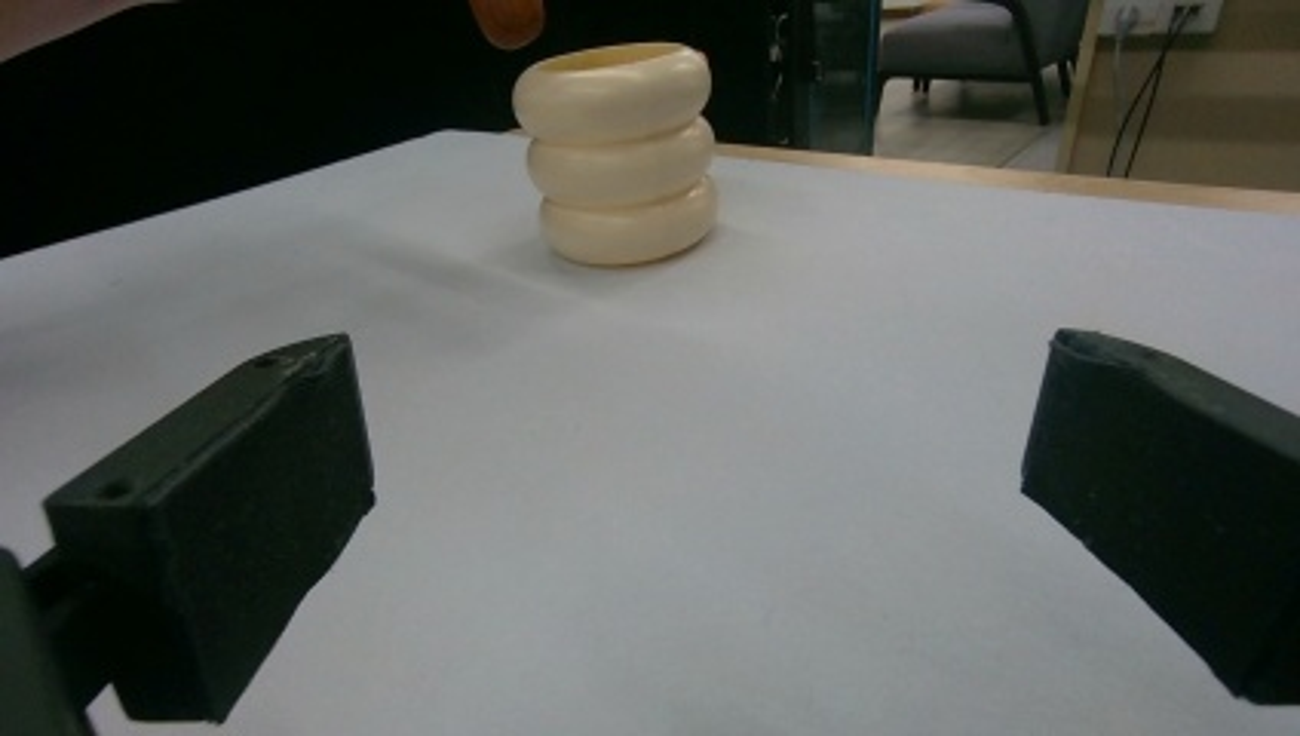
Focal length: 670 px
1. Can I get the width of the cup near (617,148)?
I'd put it at 0.10m.
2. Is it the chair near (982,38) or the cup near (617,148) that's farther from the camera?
My answer is the chair.
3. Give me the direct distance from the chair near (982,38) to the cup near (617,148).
Roughly 3.36m.
